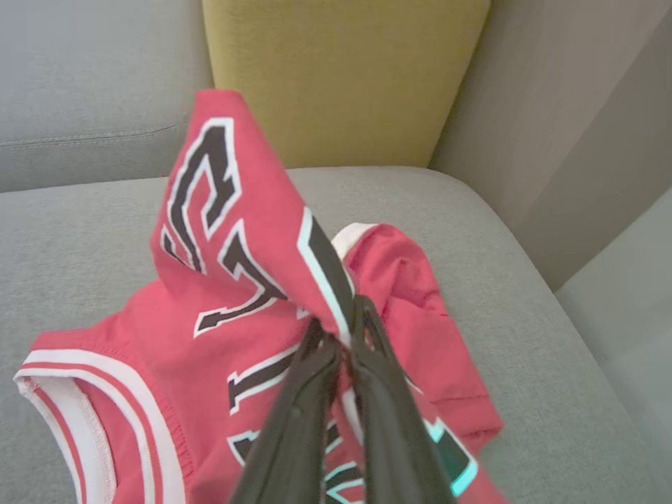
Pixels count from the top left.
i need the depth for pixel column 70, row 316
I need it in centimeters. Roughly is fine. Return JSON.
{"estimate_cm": 23}
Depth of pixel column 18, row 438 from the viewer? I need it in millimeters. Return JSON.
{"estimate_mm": 183}
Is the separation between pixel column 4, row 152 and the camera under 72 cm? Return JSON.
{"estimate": true}
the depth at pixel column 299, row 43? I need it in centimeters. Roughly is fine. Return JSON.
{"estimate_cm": 37}
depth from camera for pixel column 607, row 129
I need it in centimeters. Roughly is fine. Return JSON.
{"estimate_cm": 32}
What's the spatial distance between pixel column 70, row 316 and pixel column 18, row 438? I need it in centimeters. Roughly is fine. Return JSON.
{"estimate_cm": 8}
